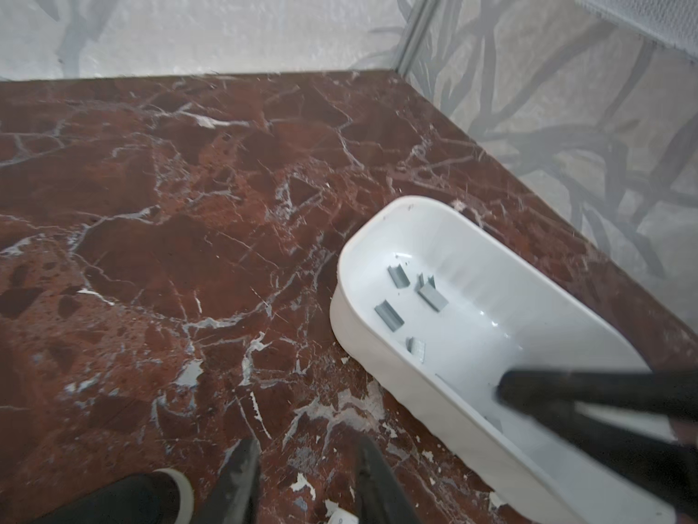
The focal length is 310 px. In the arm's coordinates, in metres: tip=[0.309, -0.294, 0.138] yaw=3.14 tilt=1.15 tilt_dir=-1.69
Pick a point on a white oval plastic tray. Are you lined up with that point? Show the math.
White oval plastic tray: at (359, 331)
Spot straight below the gripper: (254, 499)
Offset right in the picture ≈ 0.060 m
Offset up in the picture ≈ 0.088 m
Picture right, in the arm's axes = (cos(yaw), sin(yaw)) = (cos(3.14), sin(3.14)) = (-1.000, 0.002)
Picture up, in the arm's axes = (-sin(yaw), cos(yaw)) = (-0.002, -1.000)
Move = offset right × picture right + offset up × picture up = 0.060 × (-1.000, 0.002) + 0.088 × (-0.002, -1.000) = (-0.060, -0.088) m
New position = tip + move = (0.309, -0.294) + (-0.060, -0.088) = (0.249, -0.382) m
Length of the move = √((-0.060)² + (-0.088)²) = 0.107 m
Lined up (within 0.02 m)? 0.107 ≥ 0.02, so no
